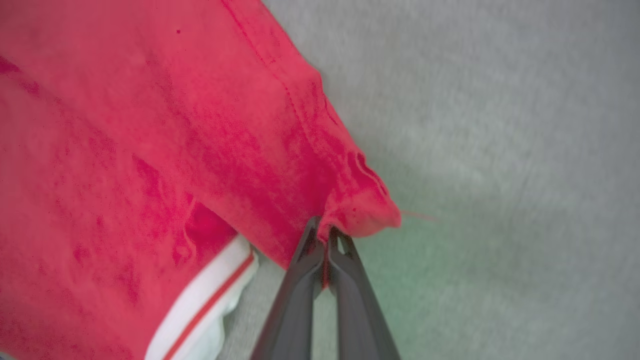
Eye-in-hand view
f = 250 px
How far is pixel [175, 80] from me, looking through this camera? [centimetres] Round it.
12
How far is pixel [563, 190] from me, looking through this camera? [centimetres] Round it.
13
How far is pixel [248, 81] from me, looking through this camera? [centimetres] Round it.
12
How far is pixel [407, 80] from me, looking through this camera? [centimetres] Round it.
13
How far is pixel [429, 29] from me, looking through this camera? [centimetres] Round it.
13
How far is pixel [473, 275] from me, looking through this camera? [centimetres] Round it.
13
